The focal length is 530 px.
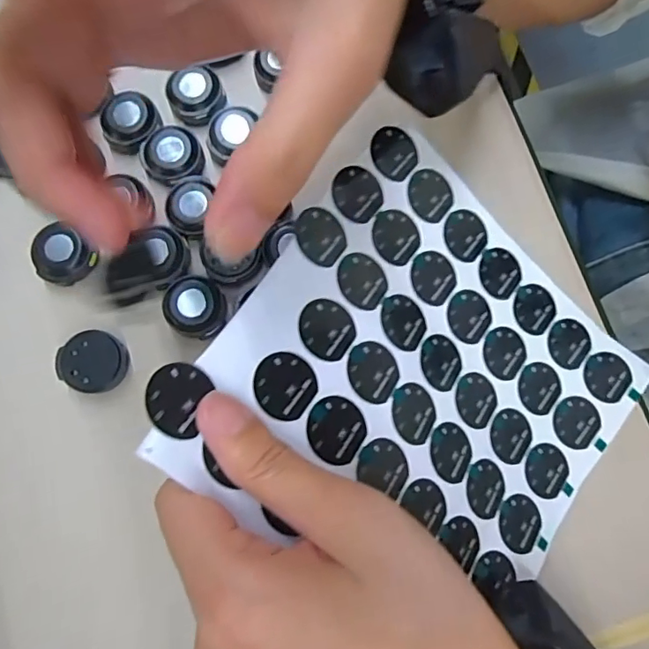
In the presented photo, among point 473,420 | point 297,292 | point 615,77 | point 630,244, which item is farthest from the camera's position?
point 615,77

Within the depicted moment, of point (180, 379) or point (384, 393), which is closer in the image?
point (180, 379)

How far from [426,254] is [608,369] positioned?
0.111 metres

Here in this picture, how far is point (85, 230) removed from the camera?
13.1cm

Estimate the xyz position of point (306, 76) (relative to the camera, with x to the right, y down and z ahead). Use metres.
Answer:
(-0.005, -0.062, 0.132)

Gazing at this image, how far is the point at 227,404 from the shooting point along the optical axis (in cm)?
16.7

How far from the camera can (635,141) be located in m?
0.327

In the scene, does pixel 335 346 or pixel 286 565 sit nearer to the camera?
pixel 286 565

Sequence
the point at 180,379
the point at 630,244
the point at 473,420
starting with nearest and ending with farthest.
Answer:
1. the point at 180,379
2. the point at 473,420
3. the point at 630,244

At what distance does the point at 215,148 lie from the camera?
275 millimetres

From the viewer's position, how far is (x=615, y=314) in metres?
0.319

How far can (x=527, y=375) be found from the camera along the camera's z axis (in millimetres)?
249

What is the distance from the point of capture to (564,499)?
244 mm

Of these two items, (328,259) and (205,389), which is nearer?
(205,389)

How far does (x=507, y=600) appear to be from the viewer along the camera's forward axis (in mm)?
212

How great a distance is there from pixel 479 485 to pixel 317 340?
0.316 ft

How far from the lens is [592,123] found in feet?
1.167

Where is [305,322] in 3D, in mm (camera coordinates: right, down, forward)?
(-7, -1, 200)

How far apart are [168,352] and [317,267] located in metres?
0.096

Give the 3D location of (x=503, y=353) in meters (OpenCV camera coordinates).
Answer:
(0.083, 0.013, 0.245)

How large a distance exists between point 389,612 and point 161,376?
9.5 centimetres

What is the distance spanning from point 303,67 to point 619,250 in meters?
0.261

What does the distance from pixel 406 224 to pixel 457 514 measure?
12.5cm
